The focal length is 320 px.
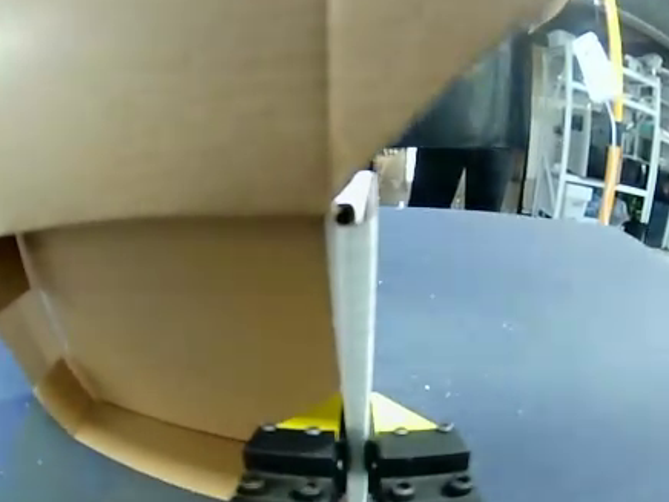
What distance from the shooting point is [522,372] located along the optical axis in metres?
0.19

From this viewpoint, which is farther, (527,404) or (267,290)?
(527,404)

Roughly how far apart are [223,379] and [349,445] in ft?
0.23

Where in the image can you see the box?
(180,108)

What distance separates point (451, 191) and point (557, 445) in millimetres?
1210

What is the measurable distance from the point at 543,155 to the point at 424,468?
3439mm

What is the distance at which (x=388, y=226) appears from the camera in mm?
466

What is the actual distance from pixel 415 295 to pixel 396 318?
42 millimetres

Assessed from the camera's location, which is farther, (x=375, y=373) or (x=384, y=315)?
(x=384, y=315)

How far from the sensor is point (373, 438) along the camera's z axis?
7.6cm

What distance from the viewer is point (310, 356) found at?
0.11 m

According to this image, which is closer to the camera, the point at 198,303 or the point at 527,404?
the point at 198,303

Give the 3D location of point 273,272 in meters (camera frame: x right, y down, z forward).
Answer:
(-0.019, 0.007, 0.102)

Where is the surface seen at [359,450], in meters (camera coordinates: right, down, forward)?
(0.007, 0.061, 0.084)

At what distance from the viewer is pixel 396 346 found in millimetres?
226

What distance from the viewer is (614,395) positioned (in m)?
0.14

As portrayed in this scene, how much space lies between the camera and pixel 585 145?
2.03m

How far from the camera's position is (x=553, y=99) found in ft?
7.64
